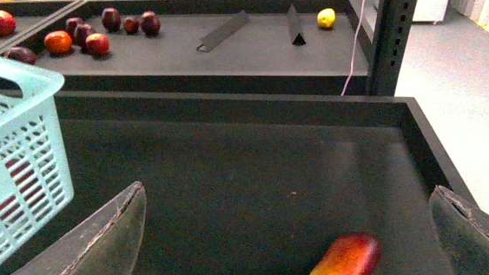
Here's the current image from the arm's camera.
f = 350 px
Question: What's the spacing between the jaw tips and the red fruit near x=350, y=260 in cm? No need to be exact.
Answer: 42 cm.

